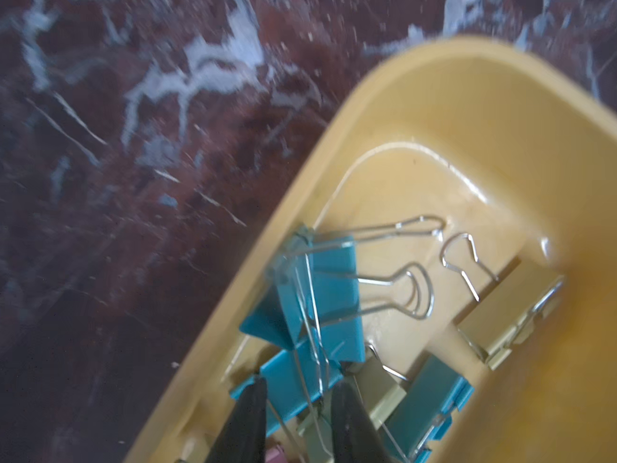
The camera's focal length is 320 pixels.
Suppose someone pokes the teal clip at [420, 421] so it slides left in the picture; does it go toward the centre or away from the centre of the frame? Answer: toward the centre
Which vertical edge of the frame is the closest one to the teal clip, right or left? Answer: right
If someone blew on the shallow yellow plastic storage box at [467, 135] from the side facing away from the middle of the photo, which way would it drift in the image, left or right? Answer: left
